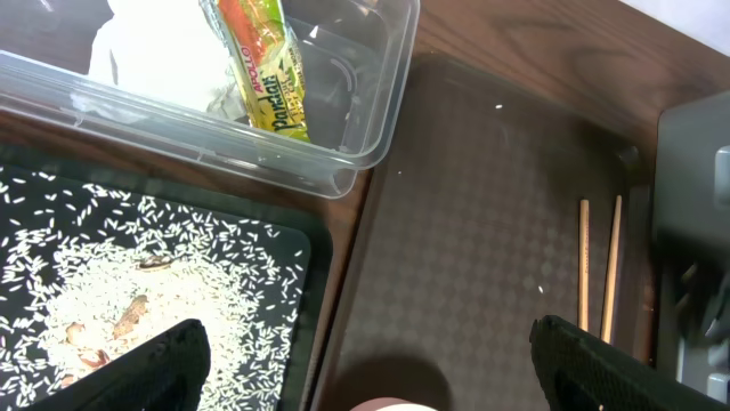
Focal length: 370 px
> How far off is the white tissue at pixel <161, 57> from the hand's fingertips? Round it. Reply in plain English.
Close to 27 cm.
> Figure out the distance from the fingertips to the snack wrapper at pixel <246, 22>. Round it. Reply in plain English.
roughly 24 cm
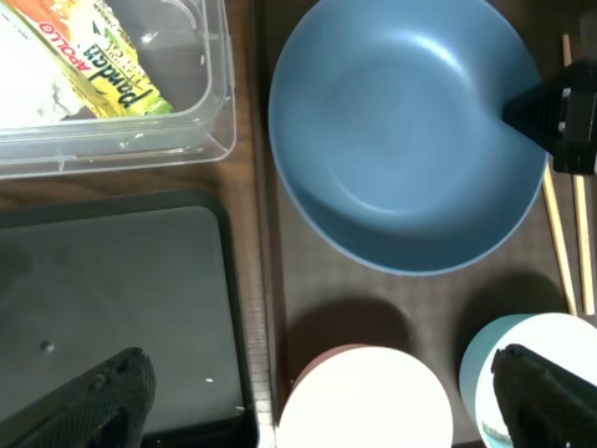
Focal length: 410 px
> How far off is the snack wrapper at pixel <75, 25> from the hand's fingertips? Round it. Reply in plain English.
Close to 26 cm.
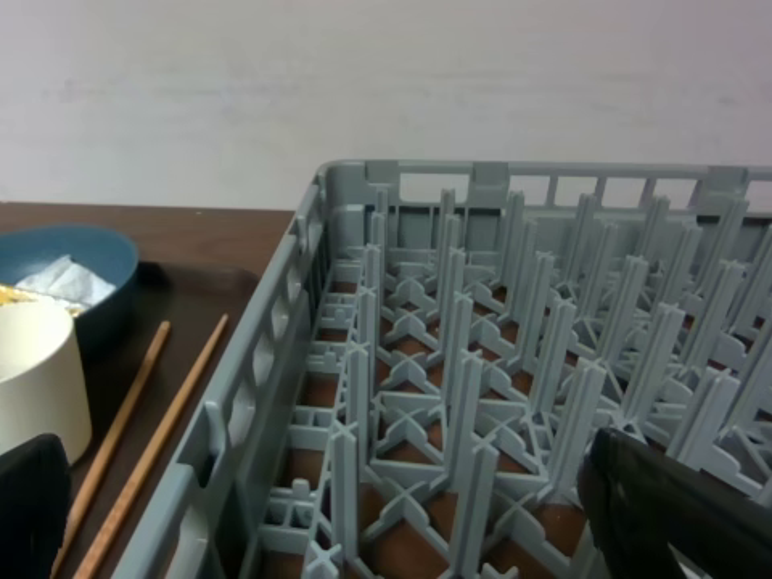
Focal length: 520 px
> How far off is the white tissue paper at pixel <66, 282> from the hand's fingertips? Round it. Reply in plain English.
Close to 40 cm.
